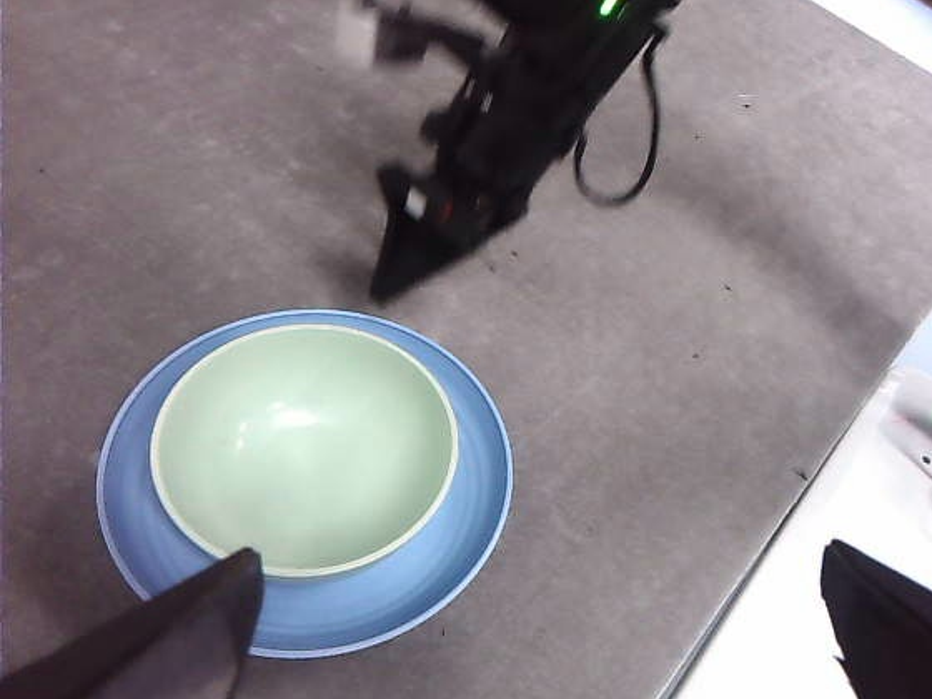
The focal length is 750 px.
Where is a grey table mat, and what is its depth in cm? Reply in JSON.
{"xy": [699, 317], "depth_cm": 54.4}
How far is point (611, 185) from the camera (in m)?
0.612
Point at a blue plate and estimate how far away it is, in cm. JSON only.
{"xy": [458, 523], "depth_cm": 34.9}
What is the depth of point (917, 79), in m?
0.845
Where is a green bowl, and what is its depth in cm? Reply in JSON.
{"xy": [303, 445], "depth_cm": 37.0}
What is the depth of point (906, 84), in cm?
83.3
